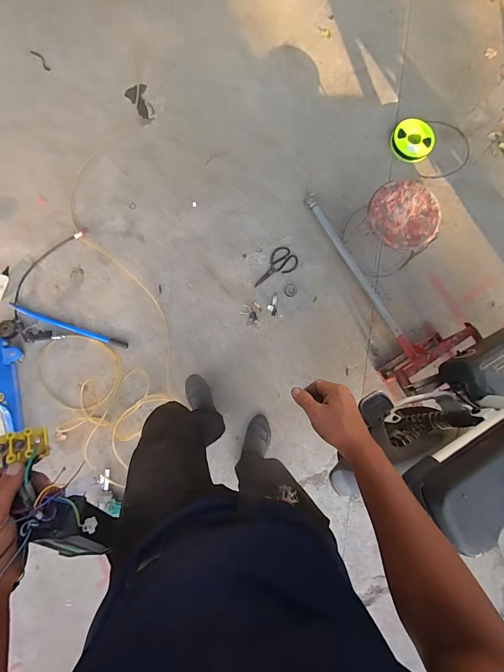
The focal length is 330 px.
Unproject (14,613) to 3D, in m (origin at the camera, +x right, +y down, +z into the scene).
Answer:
(-0.878, 1.024, 1.202)

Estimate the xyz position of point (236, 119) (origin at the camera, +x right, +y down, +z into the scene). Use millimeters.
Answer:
(-65, -914, 1371)

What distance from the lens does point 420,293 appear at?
1.360 m

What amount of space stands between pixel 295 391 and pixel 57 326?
1.190 meters

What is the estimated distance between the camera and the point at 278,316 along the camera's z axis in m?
1.352

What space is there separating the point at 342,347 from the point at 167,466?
0.908 meters

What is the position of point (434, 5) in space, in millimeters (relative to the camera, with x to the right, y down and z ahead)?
(823, -1487, 1464)

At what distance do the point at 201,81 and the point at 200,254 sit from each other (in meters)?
0.760

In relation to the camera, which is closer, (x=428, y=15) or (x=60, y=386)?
(x=60, y=386)

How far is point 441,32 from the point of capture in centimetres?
145.8

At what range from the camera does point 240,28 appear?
1448 mm

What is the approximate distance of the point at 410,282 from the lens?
4.460 feet

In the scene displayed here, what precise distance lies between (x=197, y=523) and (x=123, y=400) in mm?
1008

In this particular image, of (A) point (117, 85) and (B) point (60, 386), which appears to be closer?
(B) point (60, 386)

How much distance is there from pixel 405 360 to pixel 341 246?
0.531m

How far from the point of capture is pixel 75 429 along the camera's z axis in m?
1.273

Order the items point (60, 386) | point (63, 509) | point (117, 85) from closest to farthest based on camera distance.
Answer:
1. point (63, 509)
2. point (60, 386)
3. point (117, 85)

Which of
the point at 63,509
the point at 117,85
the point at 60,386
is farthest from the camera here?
the point at 117,85

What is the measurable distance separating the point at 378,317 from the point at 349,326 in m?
0.123

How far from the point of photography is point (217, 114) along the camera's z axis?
54.56 inches

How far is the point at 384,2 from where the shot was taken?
57.32 inches

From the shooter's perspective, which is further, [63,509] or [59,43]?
[59,43]

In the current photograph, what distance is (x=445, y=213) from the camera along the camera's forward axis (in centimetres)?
139.9
